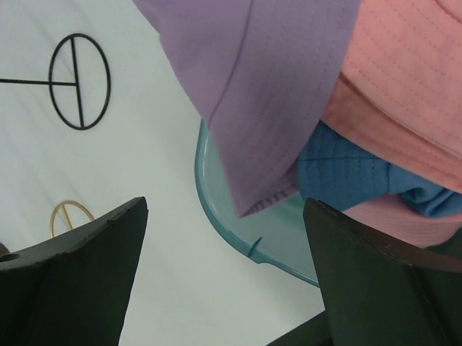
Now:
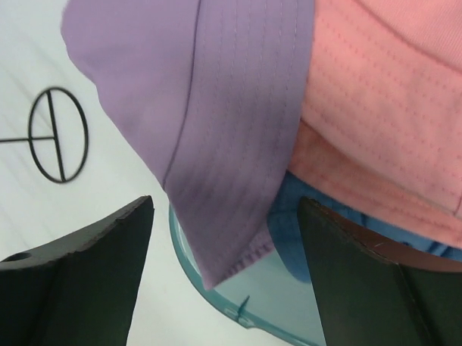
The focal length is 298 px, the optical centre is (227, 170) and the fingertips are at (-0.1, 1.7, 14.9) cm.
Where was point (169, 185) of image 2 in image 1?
[214, 124]
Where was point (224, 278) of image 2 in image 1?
[247, 214]
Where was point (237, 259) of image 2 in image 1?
[260, 199]
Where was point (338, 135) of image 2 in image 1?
[372, 89]
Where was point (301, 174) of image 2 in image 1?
[332, 124]
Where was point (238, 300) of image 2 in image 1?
[251, 239]
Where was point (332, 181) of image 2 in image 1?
[360, 131]
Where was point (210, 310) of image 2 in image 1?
[224, 246]
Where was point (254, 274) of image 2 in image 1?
[268, 218]
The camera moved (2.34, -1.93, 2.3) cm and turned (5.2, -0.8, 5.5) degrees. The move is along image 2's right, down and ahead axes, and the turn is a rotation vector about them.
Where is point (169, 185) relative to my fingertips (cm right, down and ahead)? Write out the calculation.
In image 1: (214, 124)
Lens distortion: small
With the camera's turn undone = (214, 124) rotated by (-5.2, 0.8, -5.5) degrees = (215, 153)
Parallax in x = 215 − 169 = 46 px
Pixels from centre = 215 − 227 = -12 px
Depth = (focal length × move right − pixels from centre × move ahead) / parallax = (298 × 2.34 − (-12) × 2.3) / 46 = (697.32 − (-27.6)) / 46 = 724.92 / 46 = 15.8 cm
Right of the camera = (x − centre x) × depth / focal length = (169 − 227) × 15.8 / 298 = -3.1 cm
Down from the camera = (y − centre y) × depth / focal length = (185 − 170) × 15.8 / 298 = 0.8 cm
Offset = (right, down, depth) − fingertips = (-3.1, 0.8, 15.8) − (-0.1, 1.7, 14.9) = (-3.0, -0.9, 0.9) cm
Between the fingers? maybe
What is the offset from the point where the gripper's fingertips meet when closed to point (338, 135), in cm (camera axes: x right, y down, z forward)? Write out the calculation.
In image 1: (372, 89)
Lens distortion: small
With the camera's turn undone = (372, 89) rotated by (-5.2, 0.8, -5.5) degrees = (367, 104)
Parallax in y = 104 − 135 = -31 px
Pixels from centre = 104 − 170 = -66 px
Depth = (focal length × move down − pixels from centre × move ahead) / parallax = (298 × (-1.93) − (-66) × 2.3) / (-31) = (-575.14 − (-151.8)) / (-31) = -423.34 / (-31) = 13.7 cm
Right of the camera = (x − centre x) × depth / focal length = (338 − 227) × 13.7 / 298 = 5.1 cm
Down from the camera = (y − centre y) × depth / focal length = (135 − 170) × 13.7 / 298 = -1.6 cm
Offset = (right, down, depth) − fingertips = (5.1, -1.6, 13.7) − (-0.1, 1.7, 14.9) = (5.2, -3.3, -1.2) cm
Between the fingers? no
